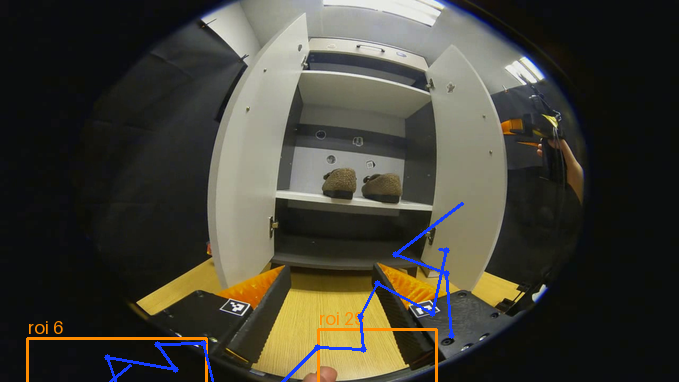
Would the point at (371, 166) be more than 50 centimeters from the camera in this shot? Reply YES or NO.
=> YES
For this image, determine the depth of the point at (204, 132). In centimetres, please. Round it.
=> 60 centimeters
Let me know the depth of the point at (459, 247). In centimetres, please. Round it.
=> 30 centimeters
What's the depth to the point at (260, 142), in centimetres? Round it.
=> 27 centimeters
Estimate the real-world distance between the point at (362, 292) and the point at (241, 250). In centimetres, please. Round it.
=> 43 centimeters
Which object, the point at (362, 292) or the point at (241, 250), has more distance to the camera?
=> the point at (362, 292)
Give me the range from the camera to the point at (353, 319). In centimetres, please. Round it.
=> 33 centimeters
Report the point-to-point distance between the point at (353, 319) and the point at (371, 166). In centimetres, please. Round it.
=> 63 centimeters
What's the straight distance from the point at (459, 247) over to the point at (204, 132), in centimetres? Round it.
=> 111 centimeters
